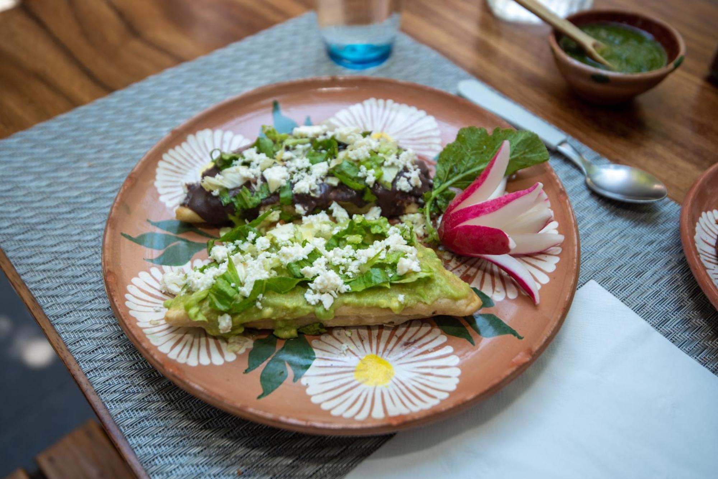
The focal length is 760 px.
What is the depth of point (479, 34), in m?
0.66
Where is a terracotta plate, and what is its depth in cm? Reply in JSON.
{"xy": [336, 356], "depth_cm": 41.1}
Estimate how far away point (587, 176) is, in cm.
52.0
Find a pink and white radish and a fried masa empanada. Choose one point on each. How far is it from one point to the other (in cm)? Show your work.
Pink and white radish: at (499, 222), depth ≈ 43.7 cm
Fried masa empanada: at (317, 278), depth ≈ 41.0 cm
Difference across the image ≈ 10.8 cm
Depth difference = 43.7 - 41.0 = 2.7 cm
Distance = √(difference across the image² + depth difference²) = √(10.8² + 2.7²) = 11.1 cm
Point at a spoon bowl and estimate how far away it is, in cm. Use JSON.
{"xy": [624, 183], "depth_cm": 50.7}
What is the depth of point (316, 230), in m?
0.45
